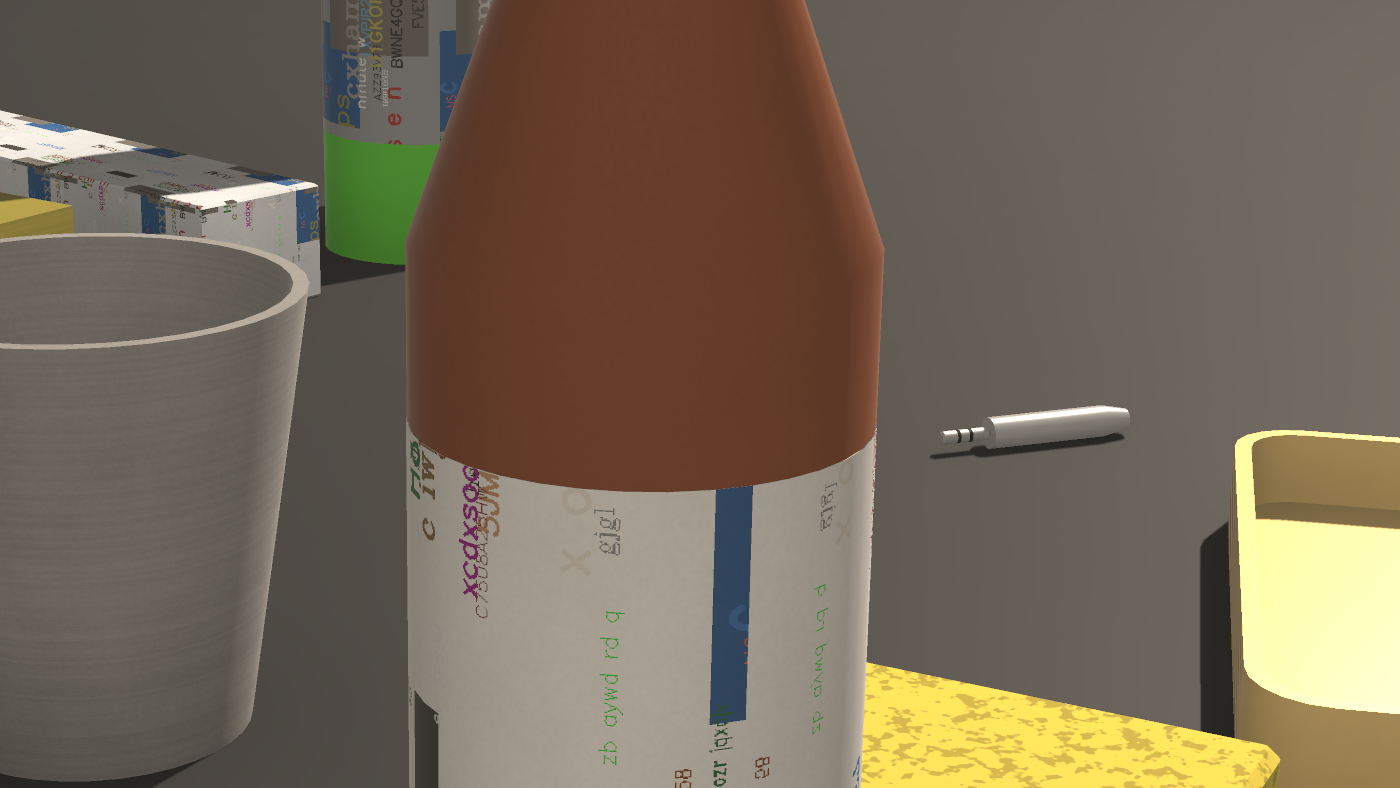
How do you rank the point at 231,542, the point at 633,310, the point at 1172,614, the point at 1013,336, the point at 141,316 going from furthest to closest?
the point at 1013,336 > the point at 1172,614 > the point at 141,316 > the point at 231,542 > the point at 633,310

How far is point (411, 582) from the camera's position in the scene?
340 mm

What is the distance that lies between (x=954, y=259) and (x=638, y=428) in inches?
23.54

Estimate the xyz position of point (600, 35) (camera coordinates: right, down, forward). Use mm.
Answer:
(-12, -41, 309)

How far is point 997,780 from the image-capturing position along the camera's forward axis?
0.429m

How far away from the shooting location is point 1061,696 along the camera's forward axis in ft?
1.797

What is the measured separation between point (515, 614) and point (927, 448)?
0.390 m

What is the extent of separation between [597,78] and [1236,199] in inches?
28.47

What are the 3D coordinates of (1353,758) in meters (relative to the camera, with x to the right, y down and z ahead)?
(0.122, 0.068, 0.496)

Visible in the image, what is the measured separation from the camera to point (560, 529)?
31.6cm

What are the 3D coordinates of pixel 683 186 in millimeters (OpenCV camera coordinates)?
(-2, -24, 308)

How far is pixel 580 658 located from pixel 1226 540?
0.349 m

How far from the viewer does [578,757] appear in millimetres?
324

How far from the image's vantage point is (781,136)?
314mm

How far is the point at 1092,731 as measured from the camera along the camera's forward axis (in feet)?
1.470

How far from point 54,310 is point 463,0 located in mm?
340

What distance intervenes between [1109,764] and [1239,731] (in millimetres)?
88

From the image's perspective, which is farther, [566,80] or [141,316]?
[141,316]

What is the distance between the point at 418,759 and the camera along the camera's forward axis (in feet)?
1.129

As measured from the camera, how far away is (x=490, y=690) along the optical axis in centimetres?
32.7

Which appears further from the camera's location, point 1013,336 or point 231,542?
point 1013,336

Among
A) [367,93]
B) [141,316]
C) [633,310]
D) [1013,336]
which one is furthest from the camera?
[367,93]
